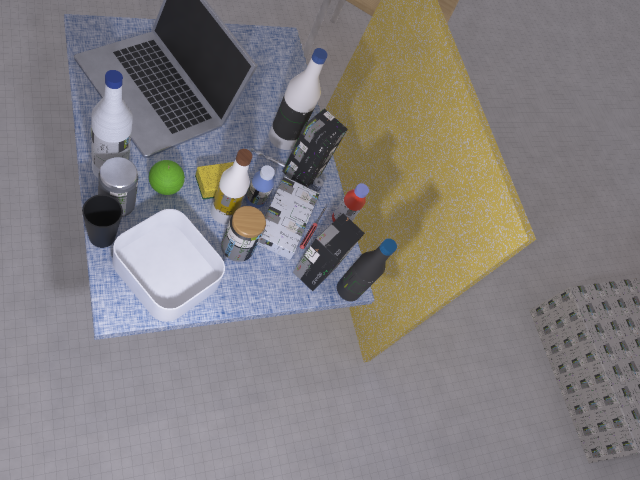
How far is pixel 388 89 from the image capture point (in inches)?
67.73

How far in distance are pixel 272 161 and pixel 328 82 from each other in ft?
3.732

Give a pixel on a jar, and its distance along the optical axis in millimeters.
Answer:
(119, 182), 1199 millimeters

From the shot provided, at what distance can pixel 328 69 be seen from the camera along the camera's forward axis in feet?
8.364

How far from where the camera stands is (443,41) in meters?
1.462

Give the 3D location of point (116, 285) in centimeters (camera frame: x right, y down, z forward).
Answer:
(-41.0, 9.2, 123.5)

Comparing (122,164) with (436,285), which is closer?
(122,164)

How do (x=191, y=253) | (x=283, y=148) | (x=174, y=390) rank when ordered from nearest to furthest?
1. (x=191, y=253)
2. (x=283, y=148)
3. (x=174, y=390)

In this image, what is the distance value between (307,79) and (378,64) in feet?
1.636

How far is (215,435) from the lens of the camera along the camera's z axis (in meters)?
1.755

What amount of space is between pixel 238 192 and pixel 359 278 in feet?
1.016

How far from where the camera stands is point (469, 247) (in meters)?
1.429

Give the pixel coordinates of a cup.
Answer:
(102, 216)

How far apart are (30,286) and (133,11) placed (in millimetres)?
1177

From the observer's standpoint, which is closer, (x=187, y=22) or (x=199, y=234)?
(x=199, y=234)

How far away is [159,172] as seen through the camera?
1.305 metres

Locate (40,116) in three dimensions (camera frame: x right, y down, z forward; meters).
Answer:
(-0.929, -0.410, 2.035)

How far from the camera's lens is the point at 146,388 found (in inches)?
69.03

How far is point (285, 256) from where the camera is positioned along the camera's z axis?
1379 millimetres
